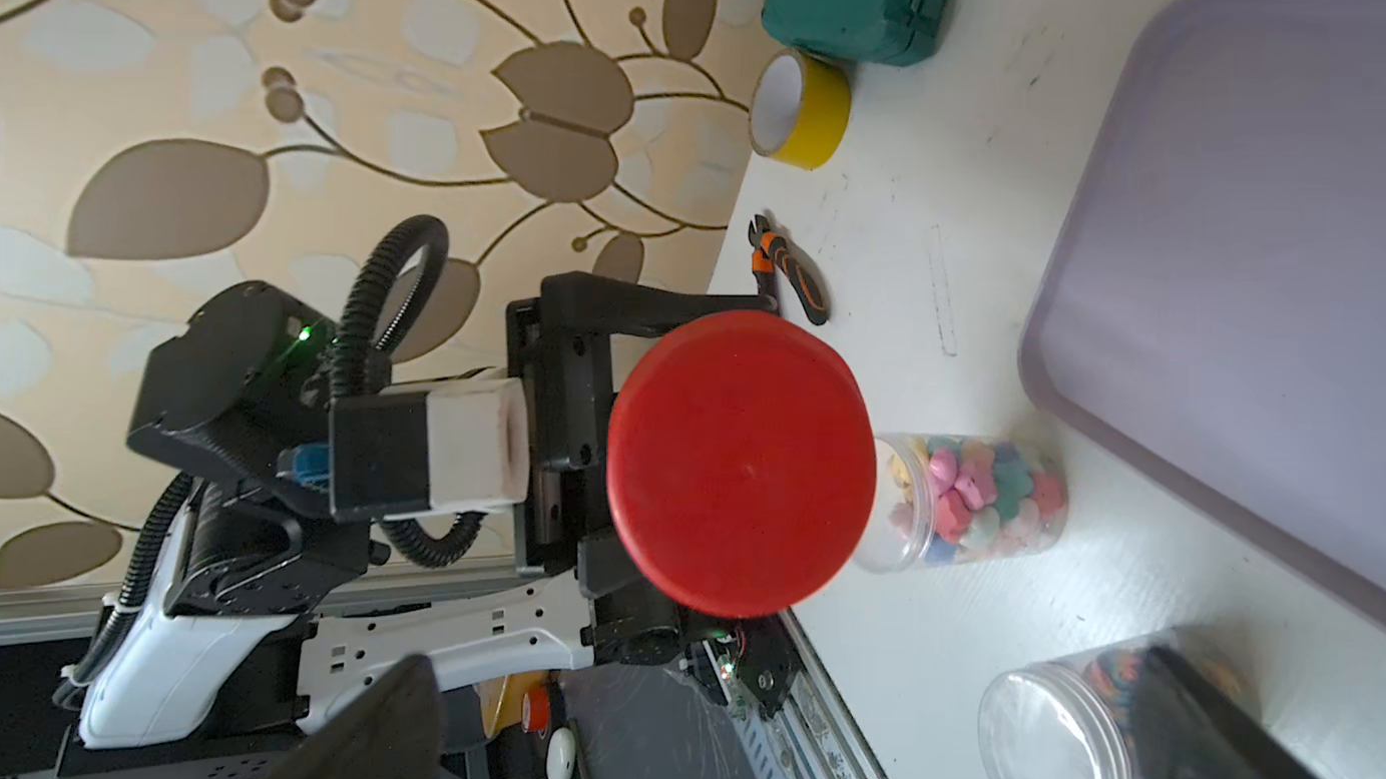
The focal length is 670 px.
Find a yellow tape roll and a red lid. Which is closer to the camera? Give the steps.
Yellow tape roll: pixel (802, 97), depth: about 55.6 cm
Red lid: pixel (743, 436), depth: about 15.5 cm
Compare the depths: 15.5 < 55.6
Answer: red lid
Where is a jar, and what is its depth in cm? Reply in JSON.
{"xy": [969, 498], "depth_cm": 33.4}
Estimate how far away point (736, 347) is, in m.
0.156
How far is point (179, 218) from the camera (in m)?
0.576
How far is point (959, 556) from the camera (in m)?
0.340
